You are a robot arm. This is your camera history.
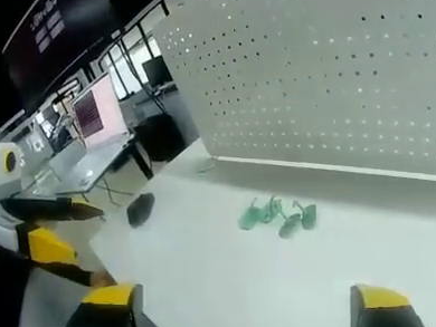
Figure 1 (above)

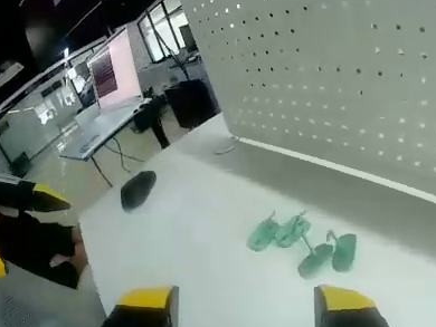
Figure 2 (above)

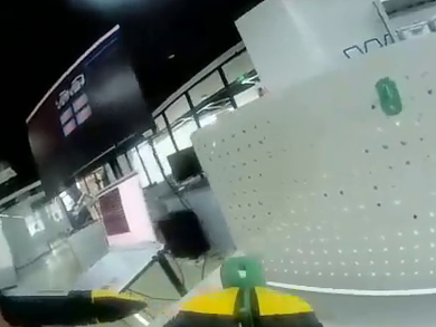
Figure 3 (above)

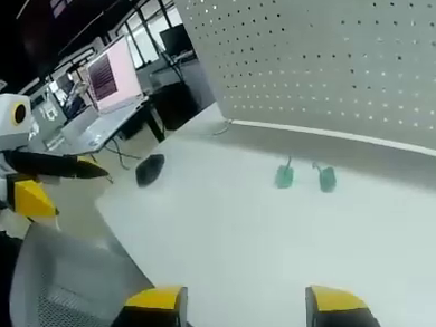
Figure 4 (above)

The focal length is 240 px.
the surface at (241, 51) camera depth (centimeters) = 41.9
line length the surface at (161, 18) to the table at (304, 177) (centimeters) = 585.7
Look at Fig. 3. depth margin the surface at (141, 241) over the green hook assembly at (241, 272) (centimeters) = 60.2
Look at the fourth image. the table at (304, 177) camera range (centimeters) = 34.4
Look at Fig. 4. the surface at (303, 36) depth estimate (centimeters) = 31.1
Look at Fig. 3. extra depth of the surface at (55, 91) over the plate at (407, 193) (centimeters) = 42.6
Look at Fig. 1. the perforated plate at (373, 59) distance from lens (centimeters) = 24.1
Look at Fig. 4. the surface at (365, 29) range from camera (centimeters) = 23.4
